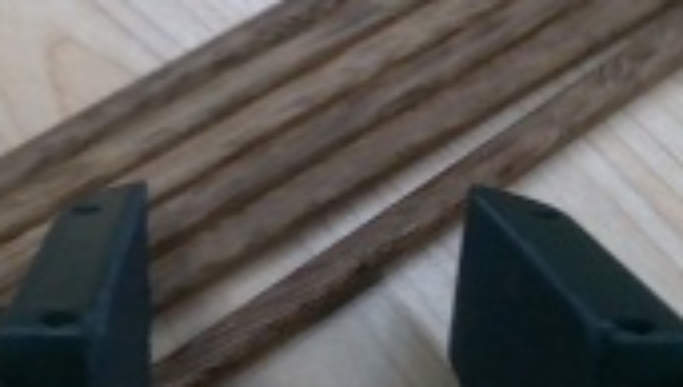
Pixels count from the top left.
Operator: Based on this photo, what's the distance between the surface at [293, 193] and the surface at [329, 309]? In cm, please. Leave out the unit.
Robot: 1.7
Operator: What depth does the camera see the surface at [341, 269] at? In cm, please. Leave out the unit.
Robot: 11.8
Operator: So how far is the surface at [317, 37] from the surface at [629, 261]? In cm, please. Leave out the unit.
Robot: 5.5
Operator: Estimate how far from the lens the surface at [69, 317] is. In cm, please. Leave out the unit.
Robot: 6.9
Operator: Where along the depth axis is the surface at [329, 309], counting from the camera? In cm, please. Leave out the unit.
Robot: 11.6
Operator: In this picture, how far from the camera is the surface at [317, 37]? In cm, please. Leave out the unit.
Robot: 13.4
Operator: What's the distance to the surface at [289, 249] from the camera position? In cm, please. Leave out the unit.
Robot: 11.8
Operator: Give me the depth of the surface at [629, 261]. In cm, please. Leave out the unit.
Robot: 12.6
